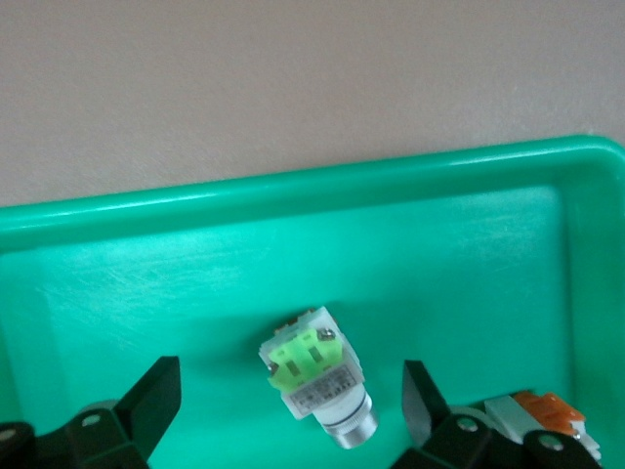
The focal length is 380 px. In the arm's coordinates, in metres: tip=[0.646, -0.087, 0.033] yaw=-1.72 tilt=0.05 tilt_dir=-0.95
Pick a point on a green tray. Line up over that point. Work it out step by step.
Green tray: pixel (474, 263)
Spot straight below the gripper: (292, 376)
Gap right in the image ≈ 0.095 m
Gap up in the image ≈ 0.046 m
Image right, in the arm's axes = (cos(yaw), sin(yaw)) = (cos(-1.72), sin(-1.72)) = (-0.149, -0.989)
Image up, in the arm's axes = (-sin(yaw), cos(yaw)) = (0.989, -0.149)
Move = gap right * image right + gap up * image up = 0.095 * (-0.149, -0.989) + 0.046 * (0.989, -0.149) = (0.031, -0.101) m
New position = tip + move = (0.646, -0.087) + (0.031, -0.101) = (0.677, -0.188) m
Distance to move = sqrt(0.031^2 + (-0.101)^2) = 0.106 m
Lined up before moving (within 0.02 m)? 0.106 >= 0.02, so no
